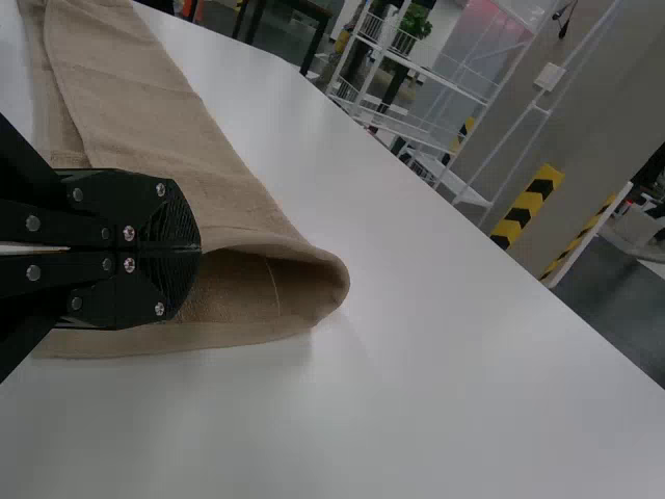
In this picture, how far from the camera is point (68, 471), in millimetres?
It's roughly 156 mm from the lens.
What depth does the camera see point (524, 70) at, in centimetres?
I'd say 223.9 cm.
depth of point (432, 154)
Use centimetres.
About 254.2 cm from the camera.
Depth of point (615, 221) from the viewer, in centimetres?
615.5 cm.
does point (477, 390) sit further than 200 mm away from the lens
yes
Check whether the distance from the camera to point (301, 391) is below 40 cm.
yes
